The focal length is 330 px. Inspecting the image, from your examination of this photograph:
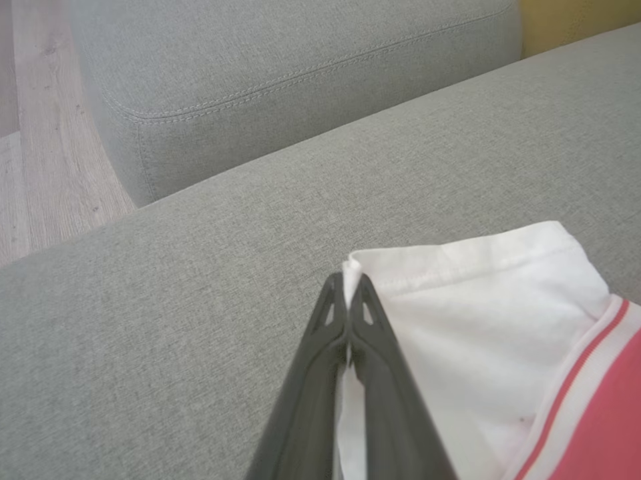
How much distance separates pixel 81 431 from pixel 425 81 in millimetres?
438

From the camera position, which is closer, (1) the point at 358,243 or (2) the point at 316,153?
(1) the point at 358,243

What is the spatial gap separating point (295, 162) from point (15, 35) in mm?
1382

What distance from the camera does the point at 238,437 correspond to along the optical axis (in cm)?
13.9

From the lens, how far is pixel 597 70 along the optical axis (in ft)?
0.863

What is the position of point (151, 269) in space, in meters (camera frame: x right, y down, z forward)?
(-0.095, 0.017, 0.191)

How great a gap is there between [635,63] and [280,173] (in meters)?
0.336

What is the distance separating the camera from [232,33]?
1.115 feet

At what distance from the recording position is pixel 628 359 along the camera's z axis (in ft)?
0.423

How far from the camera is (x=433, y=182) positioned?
0.204m

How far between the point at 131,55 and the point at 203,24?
0.080 metres

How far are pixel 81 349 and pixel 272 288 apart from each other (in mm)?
101

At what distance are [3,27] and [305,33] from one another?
1.346m

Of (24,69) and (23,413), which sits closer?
(23,413)

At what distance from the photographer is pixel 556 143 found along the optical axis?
21.3cm

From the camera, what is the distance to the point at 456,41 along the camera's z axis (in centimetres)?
38.7

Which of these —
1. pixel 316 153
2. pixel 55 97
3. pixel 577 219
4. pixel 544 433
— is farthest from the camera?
pixel 55 97

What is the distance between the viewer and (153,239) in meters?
0.205

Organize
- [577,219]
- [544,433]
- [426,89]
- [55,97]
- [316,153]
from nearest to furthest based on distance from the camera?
[544,433], [577,219], [316,153], [426,89], [55,97]

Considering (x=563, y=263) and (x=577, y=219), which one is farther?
(x=577, y=219)

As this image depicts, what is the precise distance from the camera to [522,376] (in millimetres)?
132

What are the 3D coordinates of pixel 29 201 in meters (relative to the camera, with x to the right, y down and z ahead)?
(-0.606, -0.080, 0.709)

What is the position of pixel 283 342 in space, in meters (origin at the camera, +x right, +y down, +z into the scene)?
(-0.018, 0.050, 0.158)
